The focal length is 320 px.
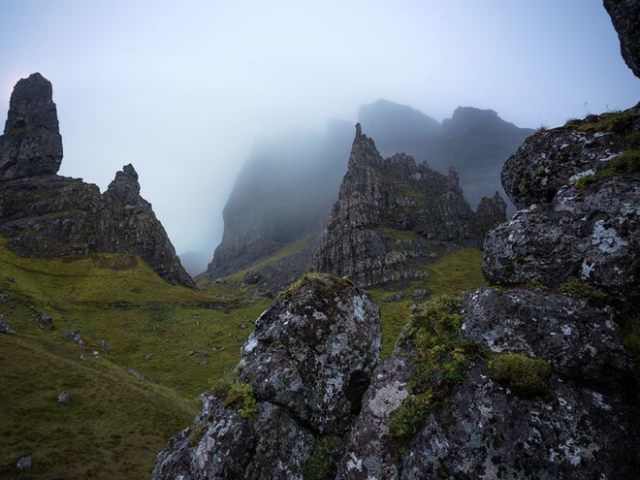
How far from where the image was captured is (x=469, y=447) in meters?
7.84

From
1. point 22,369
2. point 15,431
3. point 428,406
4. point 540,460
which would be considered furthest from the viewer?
point 22,369

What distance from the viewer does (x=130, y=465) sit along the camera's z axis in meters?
23.7

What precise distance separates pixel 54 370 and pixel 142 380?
988 cm

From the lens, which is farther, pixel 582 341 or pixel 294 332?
pixel 294 332

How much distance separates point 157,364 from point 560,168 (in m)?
57.8

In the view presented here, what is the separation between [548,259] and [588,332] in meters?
2.50

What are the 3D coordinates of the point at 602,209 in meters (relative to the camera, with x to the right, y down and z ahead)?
(8.11, -0.88, 9.74)

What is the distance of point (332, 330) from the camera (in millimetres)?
12409

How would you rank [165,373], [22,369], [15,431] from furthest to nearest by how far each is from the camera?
[165,373] → [22,369] → [15,431]

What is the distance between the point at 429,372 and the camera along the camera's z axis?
9345 mm

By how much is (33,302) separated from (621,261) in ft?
284

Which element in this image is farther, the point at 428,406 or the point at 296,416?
the point at 296,416

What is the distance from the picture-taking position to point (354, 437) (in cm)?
939

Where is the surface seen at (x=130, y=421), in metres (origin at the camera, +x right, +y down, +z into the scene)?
(-17.88, 16.96, 29.47)

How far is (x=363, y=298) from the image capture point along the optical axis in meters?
14.4

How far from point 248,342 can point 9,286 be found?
82.4m

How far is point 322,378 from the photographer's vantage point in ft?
37.5

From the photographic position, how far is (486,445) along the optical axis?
777cm

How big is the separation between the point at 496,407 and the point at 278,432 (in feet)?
20.6

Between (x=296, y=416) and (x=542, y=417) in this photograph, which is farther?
(x=296, y=416)

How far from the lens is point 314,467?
9845 millimetres

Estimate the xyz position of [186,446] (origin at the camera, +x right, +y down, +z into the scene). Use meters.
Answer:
(-4.54, 6.95, 10.72)
